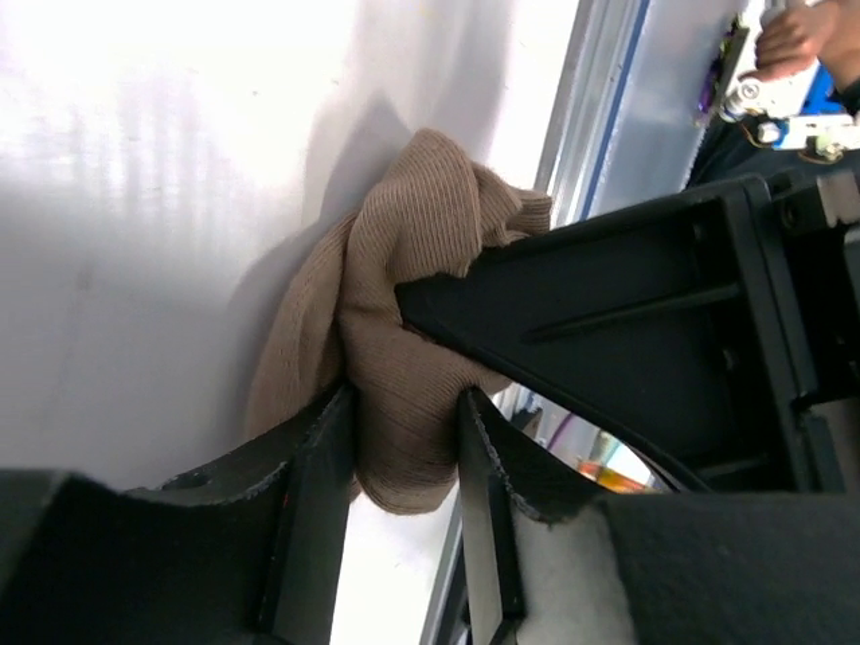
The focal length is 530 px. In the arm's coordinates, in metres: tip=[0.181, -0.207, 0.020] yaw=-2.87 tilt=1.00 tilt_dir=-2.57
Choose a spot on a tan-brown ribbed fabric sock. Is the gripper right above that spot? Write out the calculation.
Tan-brown ribbed fabric sock: at (437, 208)
Spot straight below the gripper: (357, 364)
Error right in the image ≈ 0.007 m
Error up in the image ≈ 0.054 m
Image right, in the arm's axes = (cos(yaw), sin(yaw)) = (cos(-2.87), sin(-2.87)) = (-0.963, -0.268)
Image up, in the arm's axes = (-sin(yaw), cos(yaw)) = (0.268, -0.963)
Move = error right × image right + error up × image up = 0.007 × (-0.963, -0.268) + 0.054 × (0.268, -0.963) = (0.008, -0.054) m
New position = tip + move = (0.181, -0.207) + (0.008, -0.054) = (0.189, -0.261) m
Distance to move = √(0.008² + (-0.054)²) = 0.055 m
Lined up (within 0.02 m)? 0.055 ≥ 0.02, so no
